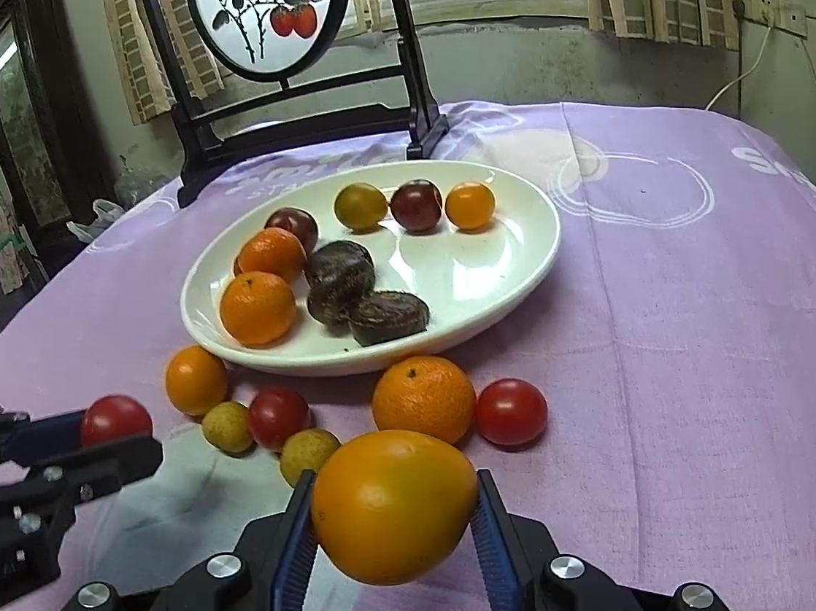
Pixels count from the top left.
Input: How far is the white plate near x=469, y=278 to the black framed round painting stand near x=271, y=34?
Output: 433 millimetres
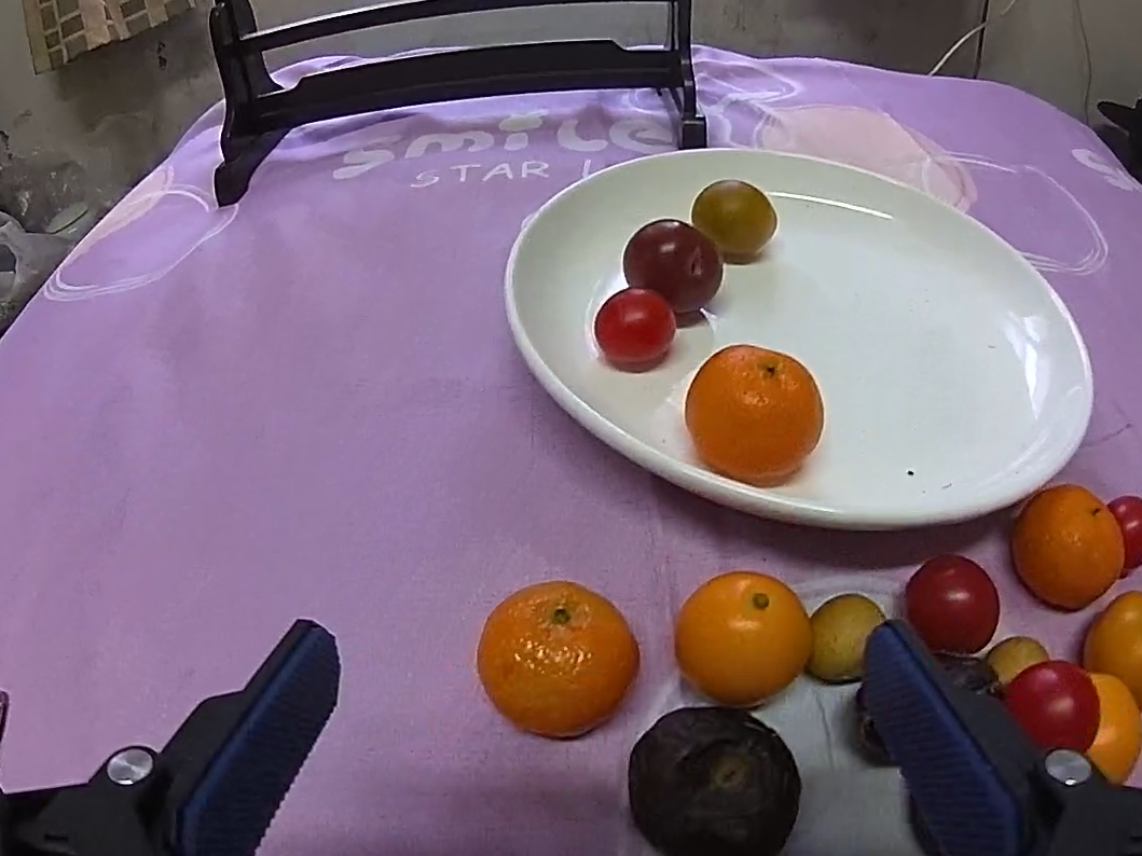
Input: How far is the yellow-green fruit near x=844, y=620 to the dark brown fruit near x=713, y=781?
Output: 60 millimetres
